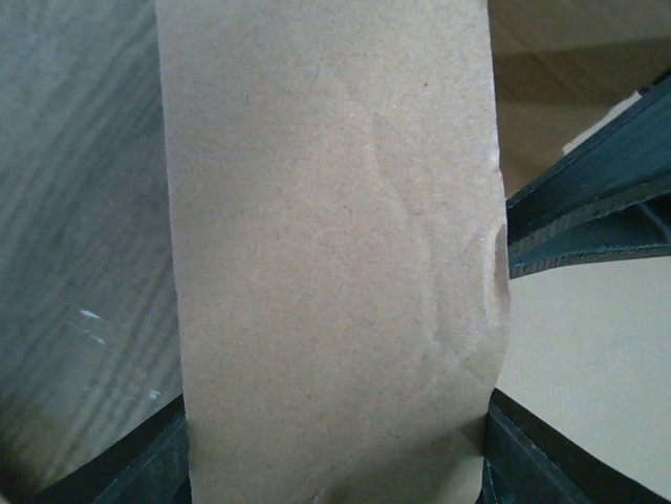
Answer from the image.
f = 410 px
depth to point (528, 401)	267 mm.
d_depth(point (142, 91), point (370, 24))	185 mm.
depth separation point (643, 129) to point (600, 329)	193 mm.
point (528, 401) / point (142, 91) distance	318 mm.
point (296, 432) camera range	75 mm.
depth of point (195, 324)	75 mm.
